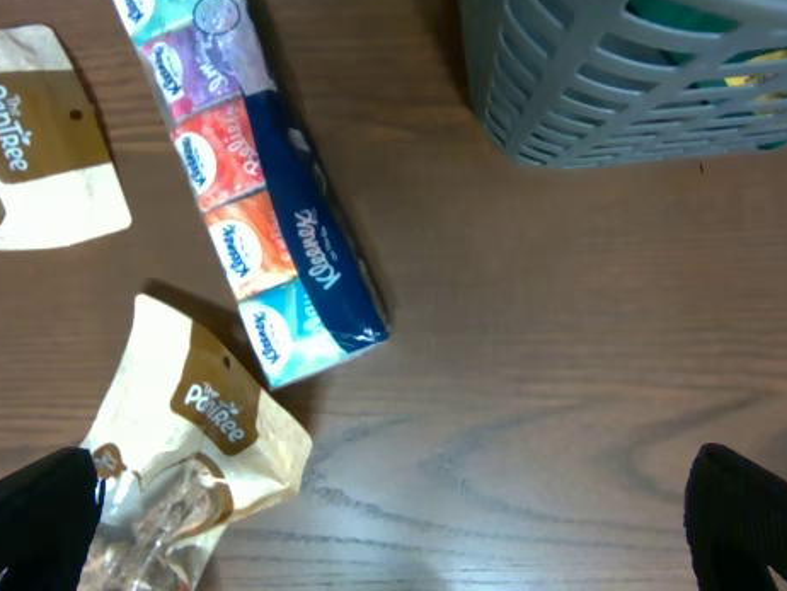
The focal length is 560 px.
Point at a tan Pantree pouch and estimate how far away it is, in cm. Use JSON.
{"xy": [198, 447], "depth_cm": 33.0}
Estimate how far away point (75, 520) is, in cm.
8.9
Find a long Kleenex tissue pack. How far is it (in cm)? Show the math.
Pixel: (285, 249)
Edge pixels: (191, 184), (306, 138)
Apparent size = √((306 - 191)² + (184 - 138)²) = 124 px
Real size ≈ 7.2 cm
Depth = focal length × real size / apparent size = 560 × 7.2 / 124 = 32.5 cm
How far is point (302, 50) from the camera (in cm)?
37.5
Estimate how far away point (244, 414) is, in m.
0.339
